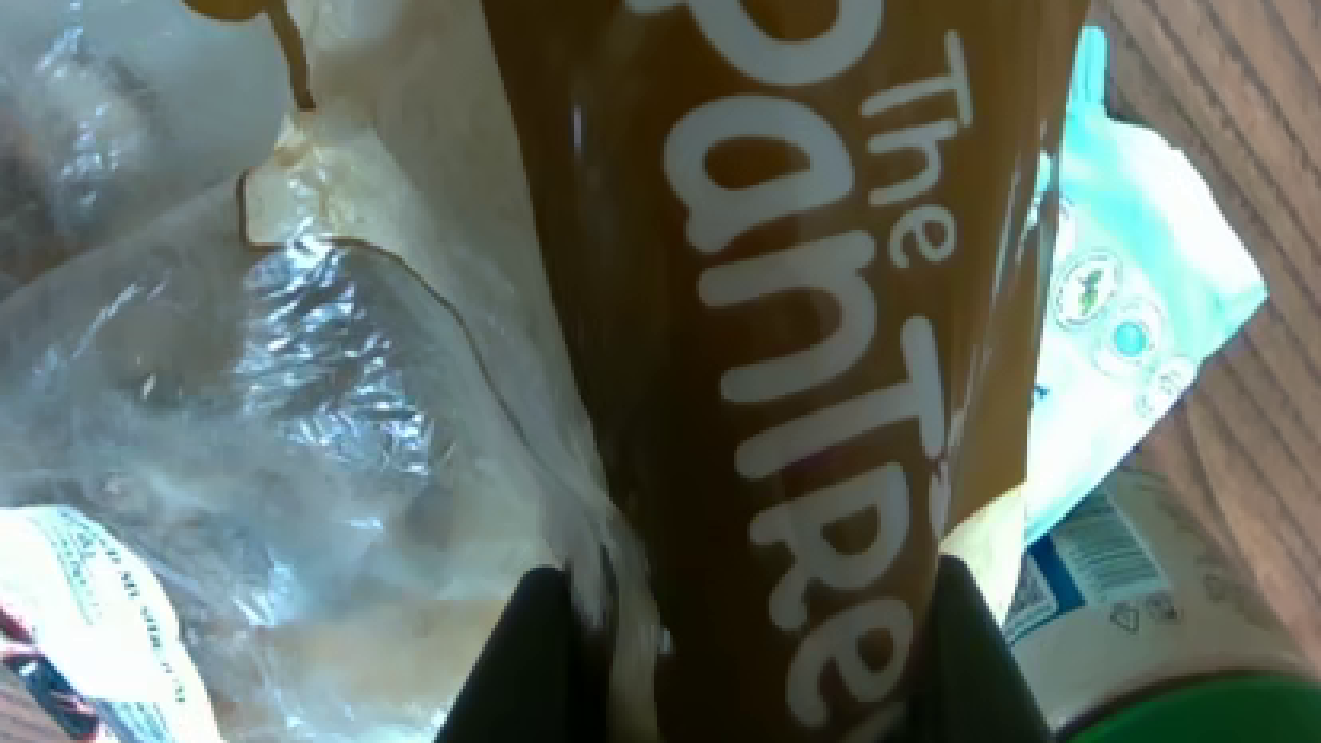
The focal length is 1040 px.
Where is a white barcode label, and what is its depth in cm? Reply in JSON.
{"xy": [1108, 559], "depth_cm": 18.4}
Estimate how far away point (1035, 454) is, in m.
0.18
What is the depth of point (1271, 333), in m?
0.21
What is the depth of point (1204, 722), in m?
0.16
